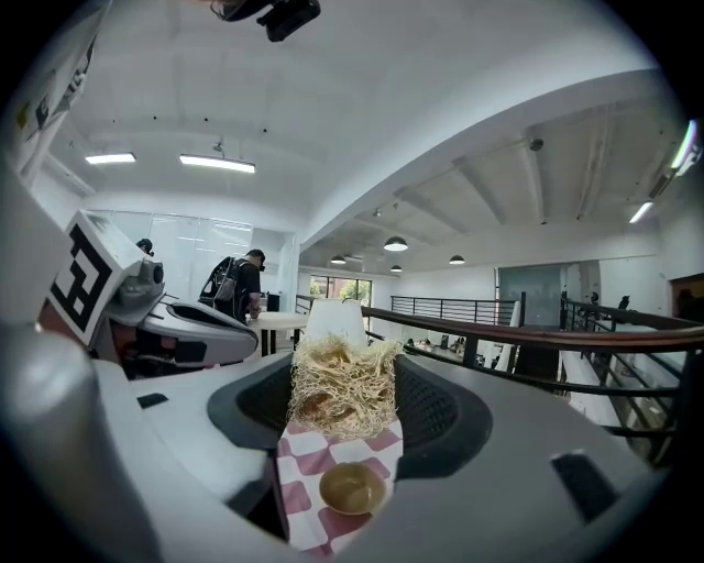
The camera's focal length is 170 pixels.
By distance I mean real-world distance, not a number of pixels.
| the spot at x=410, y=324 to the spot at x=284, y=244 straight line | 352.1 cm |
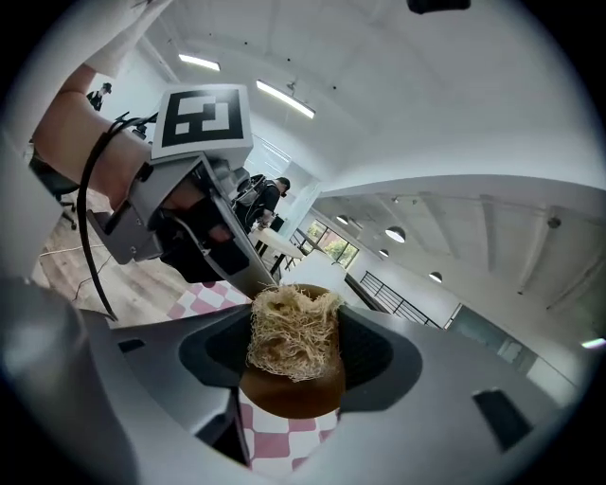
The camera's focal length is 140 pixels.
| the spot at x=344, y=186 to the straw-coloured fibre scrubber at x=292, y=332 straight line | 282.5 cm |
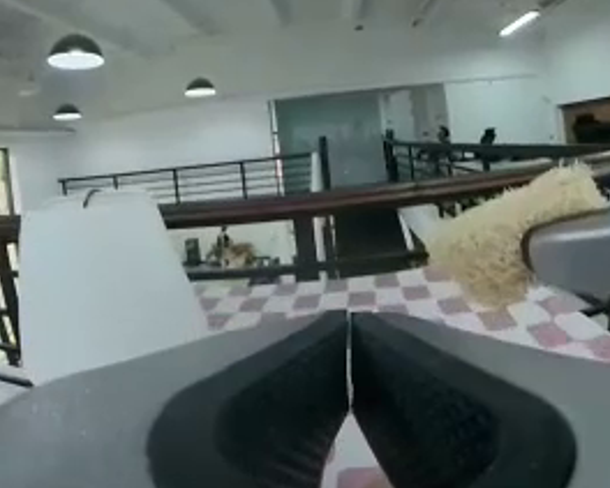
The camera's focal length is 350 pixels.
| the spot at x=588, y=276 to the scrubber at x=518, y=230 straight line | 3.6 cm |
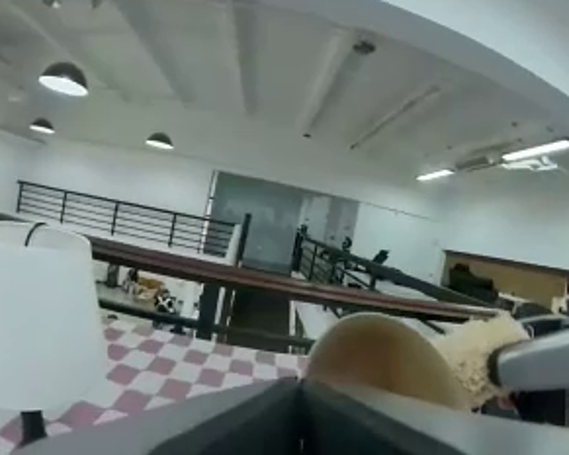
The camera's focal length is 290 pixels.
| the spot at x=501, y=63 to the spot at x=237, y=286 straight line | 155.0 cm |
